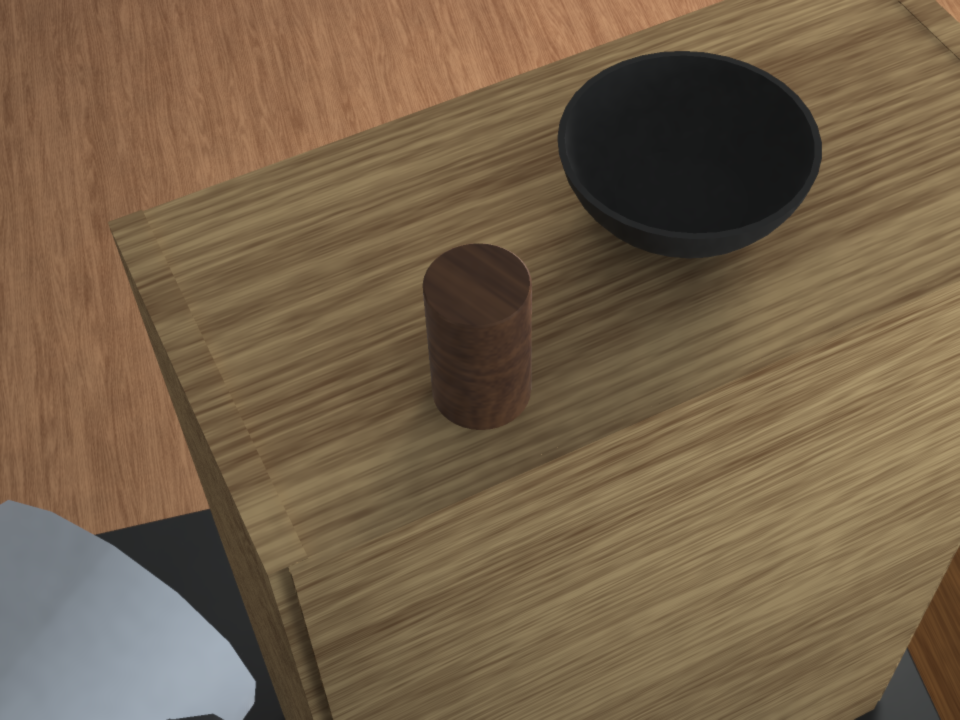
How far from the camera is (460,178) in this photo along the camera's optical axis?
0.615 metres

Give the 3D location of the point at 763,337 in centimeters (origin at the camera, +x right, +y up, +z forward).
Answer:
(11.3, 0.9, 55.9)

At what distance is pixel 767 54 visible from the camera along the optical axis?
2.155 feet

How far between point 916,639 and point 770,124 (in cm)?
102.1

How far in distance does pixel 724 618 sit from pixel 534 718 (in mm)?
114

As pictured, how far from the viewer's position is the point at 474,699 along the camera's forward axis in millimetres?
668

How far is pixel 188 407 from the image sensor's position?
0.571 meters

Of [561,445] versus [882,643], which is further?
[882,643]

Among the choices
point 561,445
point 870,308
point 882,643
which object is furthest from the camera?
point 882,643

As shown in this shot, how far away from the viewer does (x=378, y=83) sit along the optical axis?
237.5 cm

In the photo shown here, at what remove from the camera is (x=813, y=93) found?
2.102 ft

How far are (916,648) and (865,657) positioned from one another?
1.989 feet

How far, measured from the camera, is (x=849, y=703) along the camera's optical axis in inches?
39.06

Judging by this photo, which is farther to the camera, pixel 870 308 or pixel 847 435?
pixel 847 435

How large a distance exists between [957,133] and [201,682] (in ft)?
1.388

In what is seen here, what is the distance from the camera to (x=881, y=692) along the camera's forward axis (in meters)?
1.010

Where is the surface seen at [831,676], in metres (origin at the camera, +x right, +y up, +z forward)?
(0.230, -0.207, 0.920)
